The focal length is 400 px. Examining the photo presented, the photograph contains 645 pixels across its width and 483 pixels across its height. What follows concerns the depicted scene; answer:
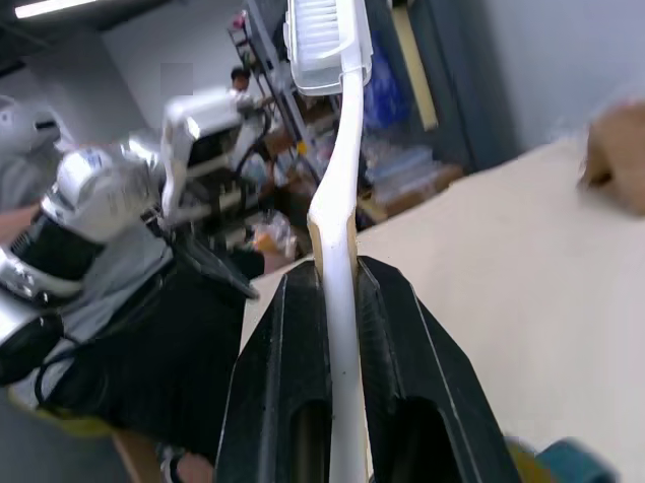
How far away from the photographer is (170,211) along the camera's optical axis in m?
0.302

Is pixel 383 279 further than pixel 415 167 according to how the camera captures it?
No

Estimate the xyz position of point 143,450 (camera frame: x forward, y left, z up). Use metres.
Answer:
(0.874, 0.395, -0.462)

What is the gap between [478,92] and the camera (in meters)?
0.940

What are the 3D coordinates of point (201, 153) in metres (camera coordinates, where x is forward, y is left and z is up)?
(0.270, 0.082, 0.060)

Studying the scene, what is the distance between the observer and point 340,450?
79 mm

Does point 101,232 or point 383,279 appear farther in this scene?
point 101,232

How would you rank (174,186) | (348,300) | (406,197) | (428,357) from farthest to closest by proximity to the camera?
(406,197), (174,186), (348,300), (428,357)

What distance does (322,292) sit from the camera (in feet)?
0.259

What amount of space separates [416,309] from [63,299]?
13.77 inches

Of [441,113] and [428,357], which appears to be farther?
[441,113]

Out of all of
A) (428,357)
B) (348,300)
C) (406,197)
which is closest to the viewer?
(428,357)

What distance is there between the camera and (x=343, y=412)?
0.081 meters

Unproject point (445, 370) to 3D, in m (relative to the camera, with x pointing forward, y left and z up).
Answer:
(0.062, -0.019, -0.020)

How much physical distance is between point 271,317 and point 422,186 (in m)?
0.901

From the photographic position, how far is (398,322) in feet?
0.222

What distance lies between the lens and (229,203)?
306mm

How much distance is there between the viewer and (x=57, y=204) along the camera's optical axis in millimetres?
291

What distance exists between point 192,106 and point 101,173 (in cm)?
8.8

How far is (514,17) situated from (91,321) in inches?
44.20

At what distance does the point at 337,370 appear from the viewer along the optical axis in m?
0.082

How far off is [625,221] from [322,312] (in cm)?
50.2

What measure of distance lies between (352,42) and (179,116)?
0.499 ft
